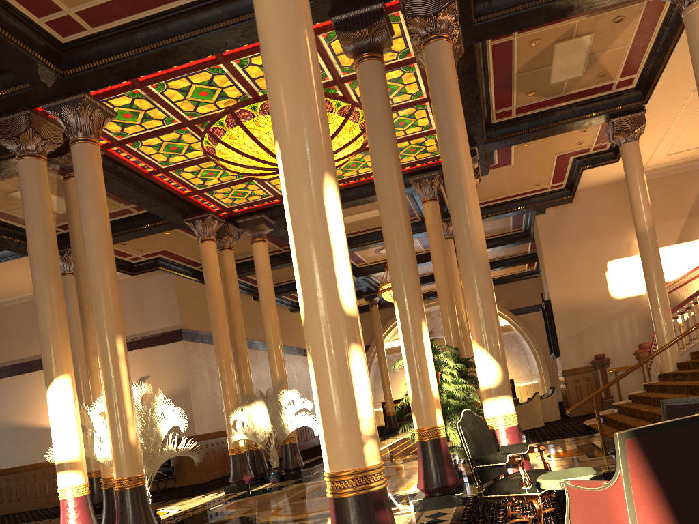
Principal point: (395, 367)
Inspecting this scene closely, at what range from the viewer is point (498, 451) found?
5.51 m

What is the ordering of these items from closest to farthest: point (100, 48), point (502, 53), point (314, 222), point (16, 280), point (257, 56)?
1. point (314, 222)
2. point (100, 48)
3. point (257, 56)
4. point (502, 53)
5. point (16, 280)

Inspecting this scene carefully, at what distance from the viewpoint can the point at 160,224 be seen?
41.9 feet

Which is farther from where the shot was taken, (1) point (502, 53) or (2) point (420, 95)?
(2) point (420, 95)

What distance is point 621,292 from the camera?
16.7 metres

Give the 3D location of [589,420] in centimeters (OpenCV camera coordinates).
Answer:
(408, 111, 1248)

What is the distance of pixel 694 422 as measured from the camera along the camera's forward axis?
3233mm

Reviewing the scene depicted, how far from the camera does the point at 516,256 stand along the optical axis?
23.7m

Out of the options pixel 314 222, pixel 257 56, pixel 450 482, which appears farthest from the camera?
pixel 257 56

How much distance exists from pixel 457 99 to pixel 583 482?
203 inches

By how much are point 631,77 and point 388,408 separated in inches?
636

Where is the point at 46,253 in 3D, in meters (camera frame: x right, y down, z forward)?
(-4.65, -1.51, 7.87)

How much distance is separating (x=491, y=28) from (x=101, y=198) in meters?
5.56

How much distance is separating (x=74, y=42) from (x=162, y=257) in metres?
9.21

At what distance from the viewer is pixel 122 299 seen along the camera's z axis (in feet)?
55.7

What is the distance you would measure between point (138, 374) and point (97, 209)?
9.96m

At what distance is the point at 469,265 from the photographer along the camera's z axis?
22.2 ft

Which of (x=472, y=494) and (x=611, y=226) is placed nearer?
(x=472, y=494)

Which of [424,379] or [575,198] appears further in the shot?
[575,198]

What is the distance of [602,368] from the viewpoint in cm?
1632

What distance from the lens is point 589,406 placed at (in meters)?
16.7

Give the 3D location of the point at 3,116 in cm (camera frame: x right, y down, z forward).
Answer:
(-521, -330, 779)

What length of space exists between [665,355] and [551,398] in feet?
17.1
